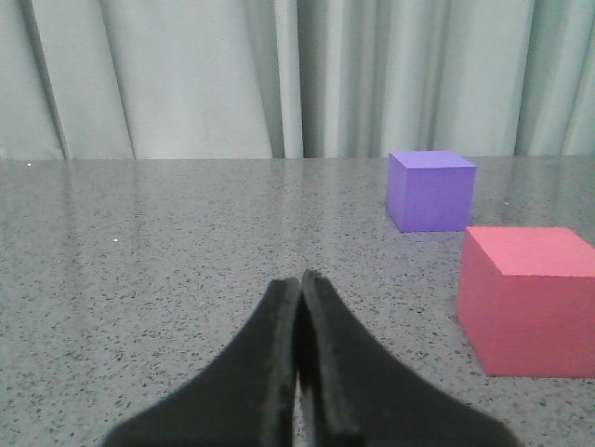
The purple foam cube located at (429, 189) has a width of 8.1 cm.
Of the purple foam cube located at (429, 189) and the dusty pink-red foam cube located at (530, 298), the one nearer the lens is the dusty pink-red foam cube.
